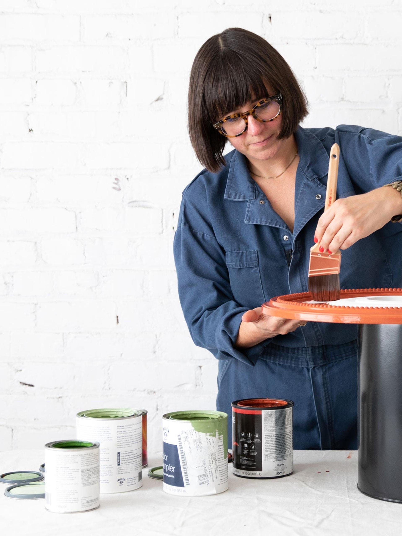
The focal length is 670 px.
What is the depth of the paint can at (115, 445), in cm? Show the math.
Edges: (111, 408), (111, 492)
True span ≈ 13.2 cm
Apparent span = 492 - 408 = 84 px
Depth = focal length · true span / apparent span = 670 · 13.2 / 84 = 105.3 cm
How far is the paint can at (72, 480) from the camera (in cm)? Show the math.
Edges: (72, 439), (72, 512)
True span ≈ 10.4 cm
Apparent span = 512 - 439 = 73 px
Depth = focal length · true span / apparent span = 670 · 10.4 / 73 = 95.5 cm
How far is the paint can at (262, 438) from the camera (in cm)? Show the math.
Edges: (262, 398), (262, 478)
True span ≈ 13.1 cm
Apparent span = 478 - 398 = 80 px
Depth = focal length · true span / apparent span = 670 · 13.1 / 80 = 109.7 cm
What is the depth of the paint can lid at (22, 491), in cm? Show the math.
Edges: (4, 492), (44, 489)
True span ≈ 6.4 cm
Apparent span = √((44 - 4)² + (492 - 489)²) = 40 px
Depth = focal length · true span / apparent span = 670 · 6.4 / 40 = 107.2 cm
